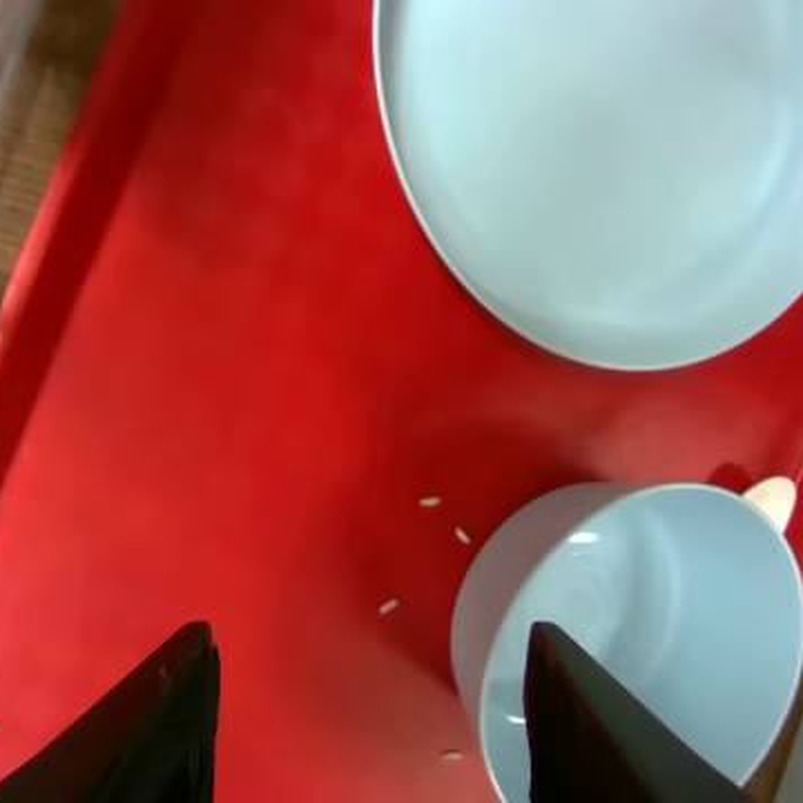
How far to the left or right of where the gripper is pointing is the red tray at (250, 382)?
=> Left 37 millimeters.
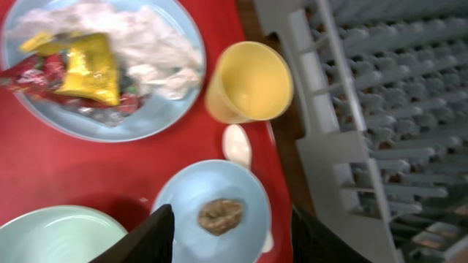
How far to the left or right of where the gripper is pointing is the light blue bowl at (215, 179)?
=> Left 21 millimeters.
